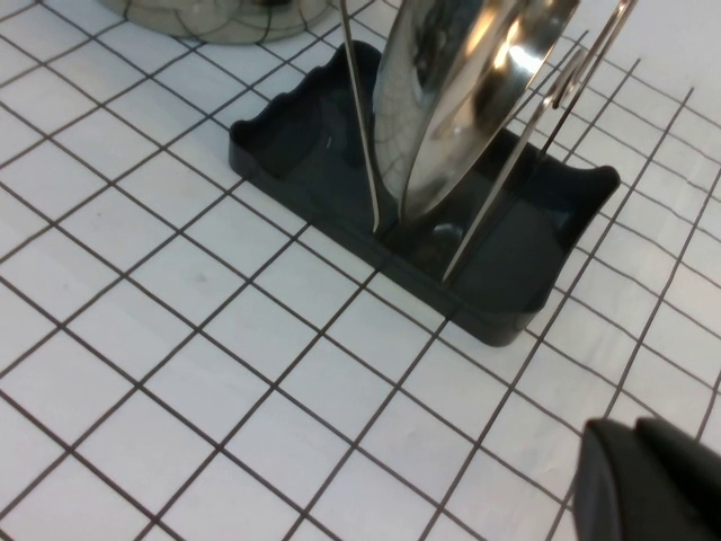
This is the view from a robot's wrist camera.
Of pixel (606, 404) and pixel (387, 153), pixel (606, 404) is lower.
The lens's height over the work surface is 300 mm.
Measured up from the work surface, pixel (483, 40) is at 164 mm.
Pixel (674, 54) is 18 mm above the work surface.
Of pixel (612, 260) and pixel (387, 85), pixel (387, 85) is higher.
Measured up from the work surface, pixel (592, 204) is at 17 mm.
